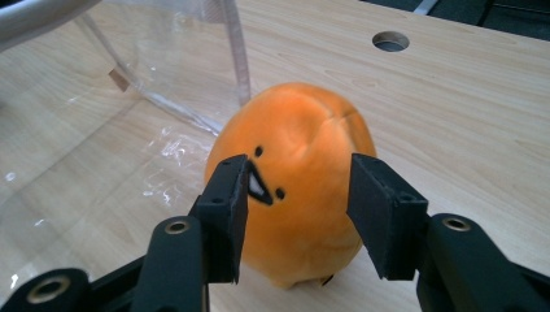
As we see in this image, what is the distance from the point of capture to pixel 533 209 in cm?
24.2

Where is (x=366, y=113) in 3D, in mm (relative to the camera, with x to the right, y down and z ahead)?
(105, -48, 320)

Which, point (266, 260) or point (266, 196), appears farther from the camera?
point (266, 260)

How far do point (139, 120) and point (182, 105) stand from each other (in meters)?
0.055

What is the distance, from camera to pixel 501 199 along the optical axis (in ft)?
0.819

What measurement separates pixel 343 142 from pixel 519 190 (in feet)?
0.762

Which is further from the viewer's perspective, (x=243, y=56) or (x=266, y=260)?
(x=243, y=56)

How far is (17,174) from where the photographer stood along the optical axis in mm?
315

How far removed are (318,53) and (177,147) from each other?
22.8 centimetres

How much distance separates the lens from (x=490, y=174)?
26.4 cm

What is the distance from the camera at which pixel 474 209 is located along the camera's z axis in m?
0.246

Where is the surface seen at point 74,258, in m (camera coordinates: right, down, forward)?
(-0.180, 0.092, 0.252)

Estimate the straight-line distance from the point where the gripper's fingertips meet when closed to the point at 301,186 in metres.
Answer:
0.029

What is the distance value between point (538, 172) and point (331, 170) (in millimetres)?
263

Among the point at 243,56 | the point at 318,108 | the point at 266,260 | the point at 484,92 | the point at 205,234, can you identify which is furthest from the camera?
the point at 484,92

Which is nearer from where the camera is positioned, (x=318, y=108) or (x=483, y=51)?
(x=318, y=108)

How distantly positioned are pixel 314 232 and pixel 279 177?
1.29 inches

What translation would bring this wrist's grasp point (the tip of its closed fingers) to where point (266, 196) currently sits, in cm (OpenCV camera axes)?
(-1.3, 1.4, 3.2)

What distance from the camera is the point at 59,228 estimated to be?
0.272 m

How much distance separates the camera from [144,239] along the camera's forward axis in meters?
0.257

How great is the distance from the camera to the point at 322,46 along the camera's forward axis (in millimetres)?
400

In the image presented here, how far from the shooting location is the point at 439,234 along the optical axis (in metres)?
0.064

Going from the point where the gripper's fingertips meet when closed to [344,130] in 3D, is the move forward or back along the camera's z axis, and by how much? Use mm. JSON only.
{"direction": "forward", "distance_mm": 19}

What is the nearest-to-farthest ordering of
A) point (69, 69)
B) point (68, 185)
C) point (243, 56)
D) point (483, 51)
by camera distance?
point (243, 56) < point (68, 185) < point (483, 51) < point (69, 69)

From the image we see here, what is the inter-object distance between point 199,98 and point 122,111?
100mm

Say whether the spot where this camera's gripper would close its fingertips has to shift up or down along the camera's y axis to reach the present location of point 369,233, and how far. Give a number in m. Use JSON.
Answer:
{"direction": "down", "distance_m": 0.017}

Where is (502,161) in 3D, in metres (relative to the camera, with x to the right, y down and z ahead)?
(0.221, 0.006, 0.271)
